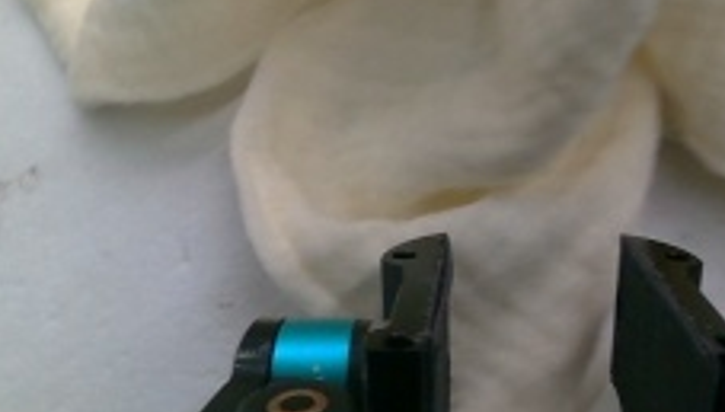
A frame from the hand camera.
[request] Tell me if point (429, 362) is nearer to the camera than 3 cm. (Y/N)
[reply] N.
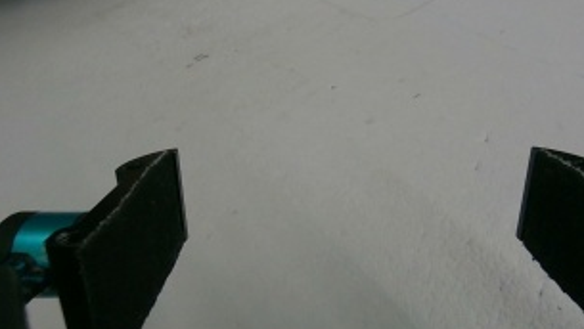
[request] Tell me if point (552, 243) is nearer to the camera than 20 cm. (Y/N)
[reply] Y.
